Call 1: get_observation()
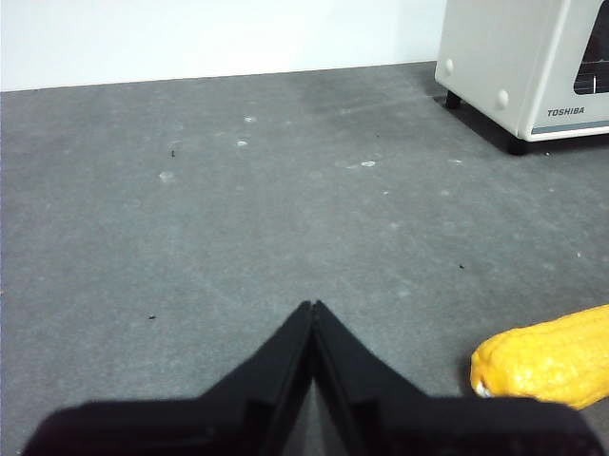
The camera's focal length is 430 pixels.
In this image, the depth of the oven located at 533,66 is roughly 40.3 centimeters.
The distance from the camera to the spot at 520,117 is 43.0 centimeters.
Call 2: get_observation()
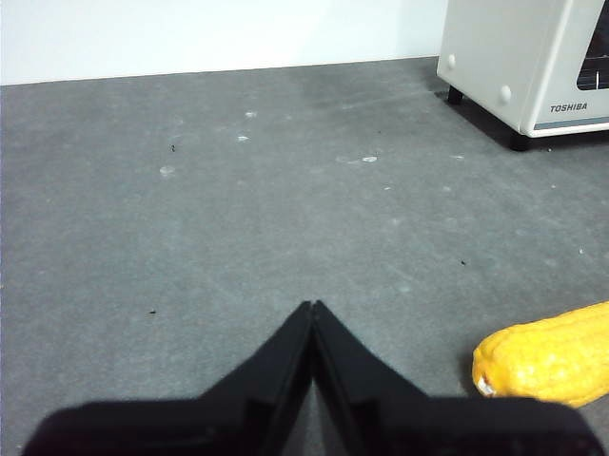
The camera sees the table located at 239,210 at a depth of 37.5 centimeters.
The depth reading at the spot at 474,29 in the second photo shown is 48.8 centimeters.
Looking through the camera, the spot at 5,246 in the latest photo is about 33.4 centimeters away.
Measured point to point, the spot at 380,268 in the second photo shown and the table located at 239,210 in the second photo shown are 13.6 centimeters apart.
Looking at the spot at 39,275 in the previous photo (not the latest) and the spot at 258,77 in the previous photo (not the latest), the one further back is the spot at 258,77 in the previous photo (not the latest).
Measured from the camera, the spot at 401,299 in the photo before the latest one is 29.3 centimeters away.
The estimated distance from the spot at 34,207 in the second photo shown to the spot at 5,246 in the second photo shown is 5.3 centimeters.
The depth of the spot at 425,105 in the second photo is 57.0 centimeters.
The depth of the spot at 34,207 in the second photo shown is 37.7 centimeters.
